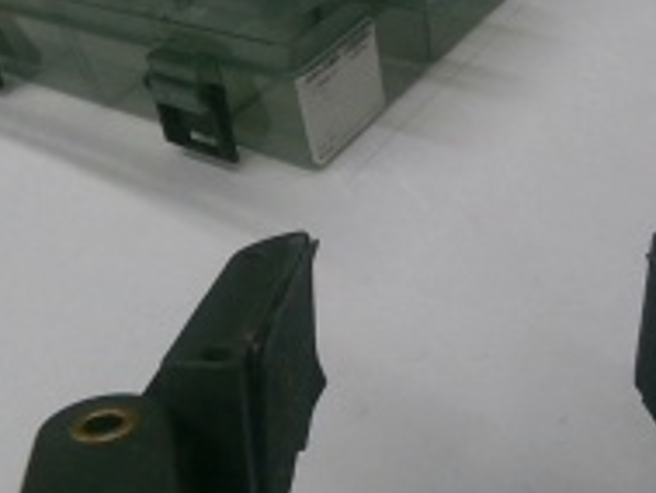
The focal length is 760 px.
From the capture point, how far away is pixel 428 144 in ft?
0.735

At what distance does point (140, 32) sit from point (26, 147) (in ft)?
0.217

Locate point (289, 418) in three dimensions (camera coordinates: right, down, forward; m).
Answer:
(-0.004, 0.020, 0.088)

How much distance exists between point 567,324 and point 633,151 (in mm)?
68

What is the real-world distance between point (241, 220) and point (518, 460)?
0.106 metres

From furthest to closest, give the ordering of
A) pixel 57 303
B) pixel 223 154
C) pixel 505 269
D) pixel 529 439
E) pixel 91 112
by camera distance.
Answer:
pixel 91 112
pixel 223 154
pixel 57 303
pixel 505 269
pixel 529 439

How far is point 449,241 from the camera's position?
0.192 metres

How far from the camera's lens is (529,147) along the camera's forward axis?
215 mm

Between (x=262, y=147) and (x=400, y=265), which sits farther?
(x=262, y=147)

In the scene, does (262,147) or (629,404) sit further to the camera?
(262,147)

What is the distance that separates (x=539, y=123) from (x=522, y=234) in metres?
0.050

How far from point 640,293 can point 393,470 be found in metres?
0.071

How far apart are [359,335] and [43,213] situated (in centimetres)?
11.2

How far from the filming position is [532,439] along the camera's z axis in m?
0.146

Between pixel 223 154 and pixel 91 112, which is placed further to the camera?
pixel 91 112

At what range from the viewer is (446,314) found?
0.174 m

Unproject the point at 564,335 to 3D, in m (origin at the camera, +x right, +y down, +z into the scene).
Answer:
(0.053, 0.020, 0.163)

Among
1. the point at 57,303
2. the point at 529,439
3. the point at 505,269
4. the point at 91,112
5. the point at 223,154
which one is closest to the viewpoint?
the point at 529,439

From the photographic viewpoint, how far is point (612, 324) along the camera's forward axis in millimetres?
162

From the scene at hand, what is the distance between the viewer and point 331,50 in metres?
0.206

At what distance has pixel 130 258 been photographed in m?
0.211

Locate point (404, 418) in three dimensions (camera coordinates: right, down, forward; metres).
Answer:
(0.016, 0.036, 0.155)

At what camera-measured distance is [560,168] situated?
0.205 metres
